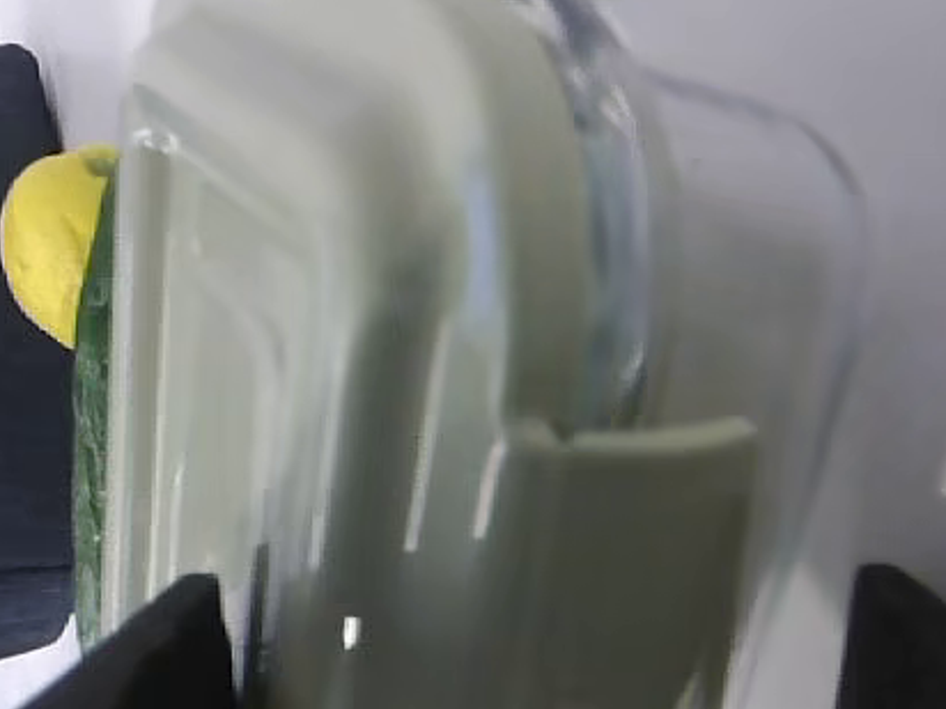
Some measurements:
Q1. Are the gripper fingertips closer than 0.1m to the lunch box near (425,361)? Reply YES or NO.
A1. YES.

